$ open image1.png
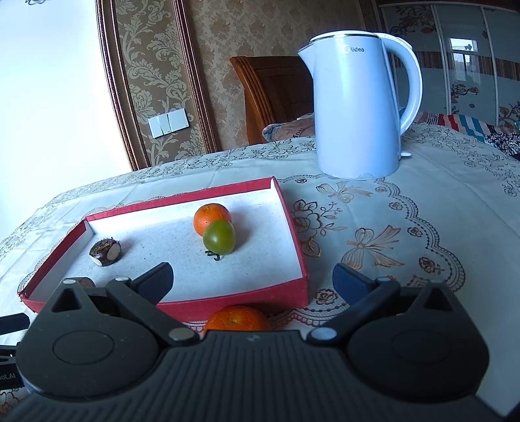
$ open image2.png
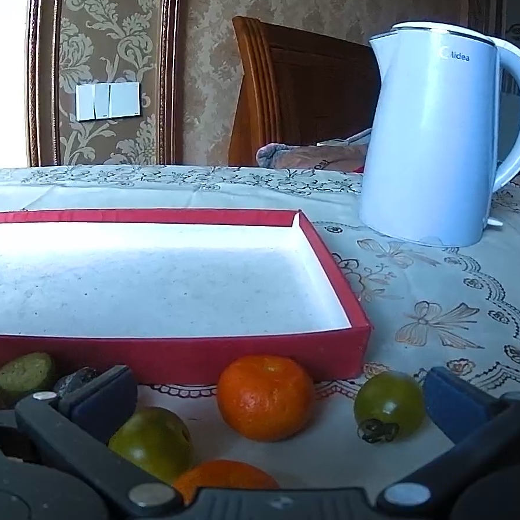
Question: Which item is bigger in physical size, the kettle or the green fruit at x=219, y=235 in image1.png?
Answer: the kettle

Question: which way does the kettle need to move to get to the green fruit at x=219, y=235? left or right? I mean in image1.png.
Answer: left

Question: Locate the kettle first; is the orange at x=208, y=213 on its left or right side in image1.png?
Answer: left

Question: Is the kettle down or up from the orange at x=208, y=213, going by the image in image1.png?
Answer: up

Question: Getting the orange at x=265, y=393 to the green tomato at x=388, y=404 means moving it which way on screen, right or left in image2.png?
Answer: right

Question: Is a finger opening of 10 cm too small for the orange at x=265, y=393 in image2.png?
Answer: no

